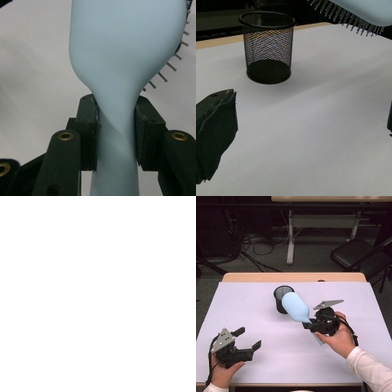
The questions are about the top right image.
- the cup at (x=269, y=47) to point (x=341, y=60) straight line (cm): 20.2
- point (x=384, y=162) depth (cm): 20.4
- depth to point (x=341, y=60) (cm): 40.8
